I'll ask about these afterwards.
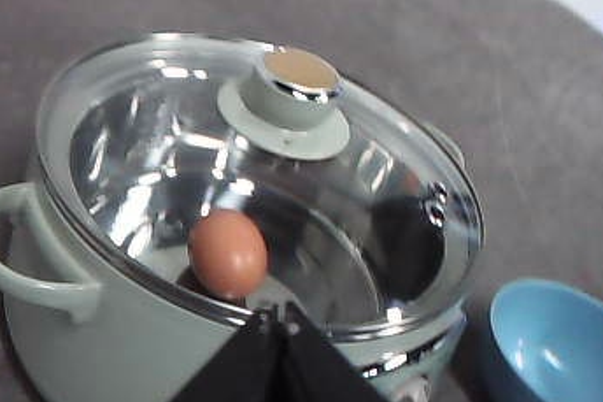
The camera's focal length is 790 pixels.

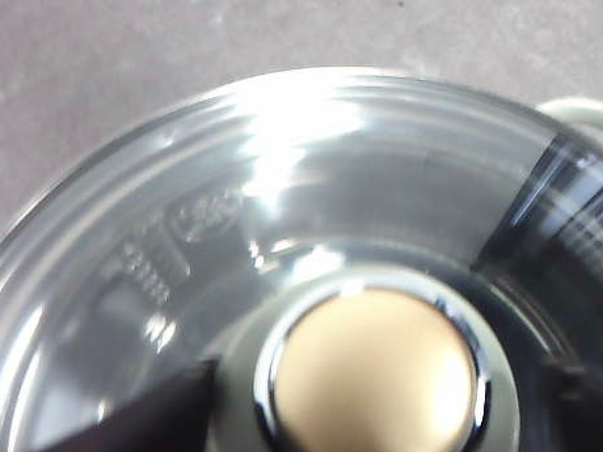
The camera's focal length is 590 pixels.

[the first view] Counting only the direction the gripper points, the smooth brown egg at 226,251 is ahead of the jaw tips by 27.6 centimeters.
